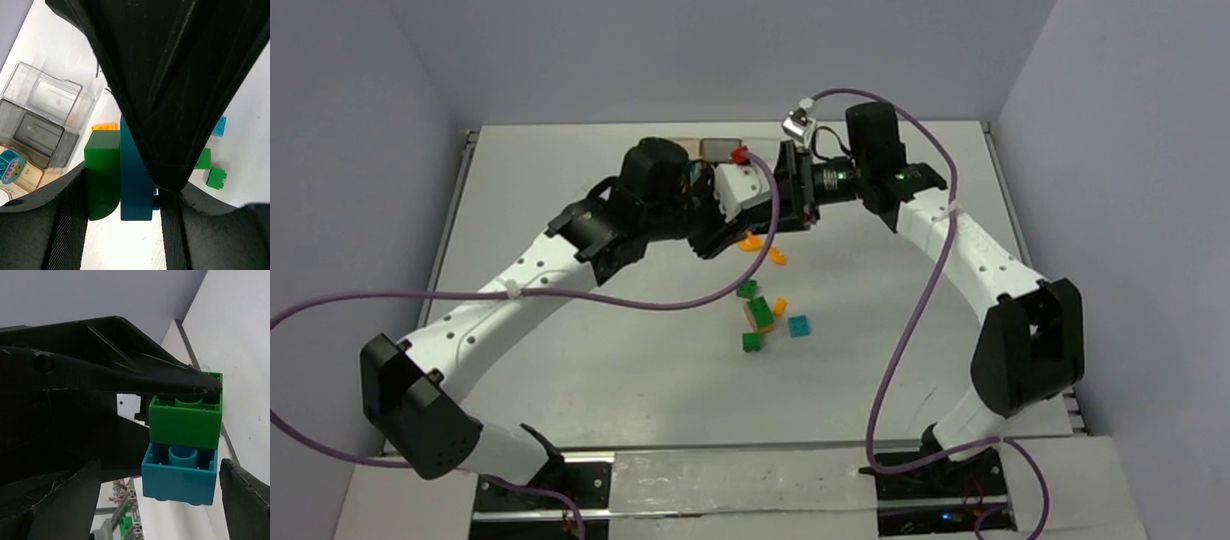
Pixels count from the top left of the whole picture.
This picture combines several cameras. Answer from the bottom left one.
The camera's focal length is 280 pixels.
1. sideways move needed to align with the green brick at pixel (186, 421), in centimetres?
1.2 centimetres to the right
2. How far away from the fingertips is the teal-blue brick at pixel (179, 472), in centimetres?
~3.3 centimetres
